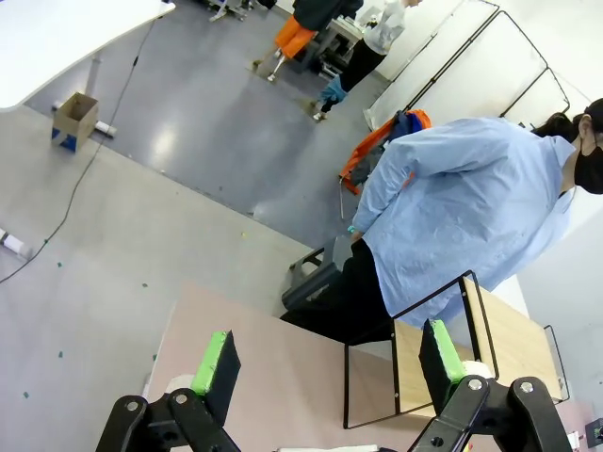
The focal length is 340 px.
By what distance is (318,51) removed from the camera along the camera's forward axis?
390.6 centimetres

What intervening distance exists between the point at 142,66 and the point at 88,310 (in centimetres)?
205.4

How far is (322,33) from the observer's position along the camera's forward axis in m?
4.002

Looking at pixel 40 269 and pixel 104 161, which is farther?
pixel 104 161

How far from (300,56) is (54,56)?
144.28 inches

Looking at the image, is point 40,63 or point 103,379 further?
point 103,379

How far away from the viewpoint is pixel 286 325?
715mm

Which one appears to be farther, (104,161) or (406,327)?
(104,161)

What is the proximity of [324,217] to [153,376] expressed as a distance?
79.35 inches

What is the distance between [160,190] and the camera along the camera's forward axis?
1753 mm

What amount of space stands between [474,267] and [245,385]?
605mm

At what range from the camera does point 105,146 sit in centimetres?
168.2

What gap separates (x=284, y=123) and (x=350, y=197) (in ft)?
2.930

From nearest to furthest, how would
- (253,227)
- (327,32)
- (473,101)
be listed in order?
1. (253,227)
2. (473,101)
3. (327,32)

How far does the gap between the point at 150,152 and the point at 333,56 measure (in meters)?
3.358

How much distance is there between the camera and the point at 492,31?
2748 millimetres

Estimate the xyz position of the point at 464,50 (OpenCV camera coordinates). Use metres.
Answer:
(1.692, -2.094, 3.010)

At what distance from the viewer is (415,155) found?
71.7 cm

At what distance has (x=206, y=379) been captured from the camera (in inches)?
4.13

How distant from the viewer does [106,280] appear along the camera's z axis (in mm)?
1317

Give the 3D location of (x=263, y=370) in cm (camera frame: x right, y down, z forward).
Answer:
(-8.7, 24.7, 62.5)

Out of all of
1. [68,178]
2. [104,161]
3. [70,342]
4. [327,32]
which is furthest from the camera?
[327,32]

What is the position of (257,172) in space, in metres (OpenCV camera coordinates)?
(-0.351, -0.491, 2.315)
